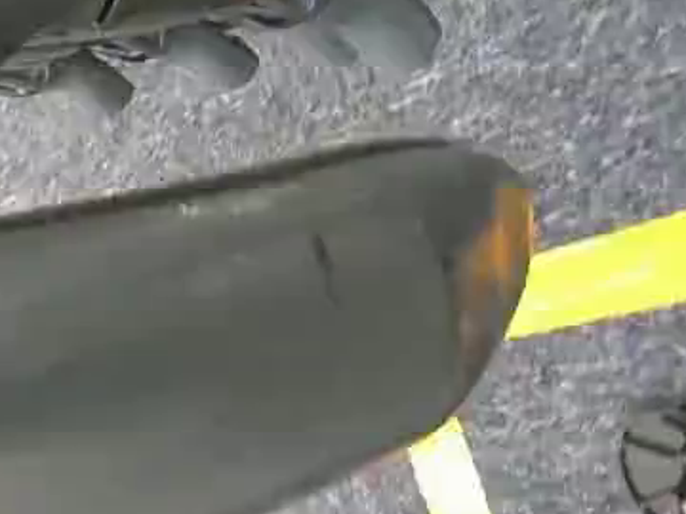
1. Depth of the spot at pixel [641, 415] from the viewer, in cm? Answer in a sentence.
Along the camera's viewing axis, the spot at pixel [641, 415] is 56.7 centimeters out.
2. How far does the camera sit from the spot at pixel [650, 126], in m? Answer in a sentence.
The distance between the lens and the spot at pixel [650, 126] is 0.533 meters.
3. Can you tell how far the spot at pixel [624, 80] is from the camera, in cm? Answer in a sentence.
Measured from the camera, the spot at pixel [624, 80] is 53.4 centimeters away.
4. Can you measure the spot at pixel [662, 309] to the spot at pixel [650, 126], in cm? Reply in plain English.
Straight-line distance, the spot at pixel [662, 309] to the spot at pixel [650, 126]: 11.7 centimeters.
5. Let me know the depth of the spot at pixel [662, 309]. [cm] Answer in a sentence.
In this image, the depth of the spot at pixel [662, 309] is roughly 55.2 centimeters.
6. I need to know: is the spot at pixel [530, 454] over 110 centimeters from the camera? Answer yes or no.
no
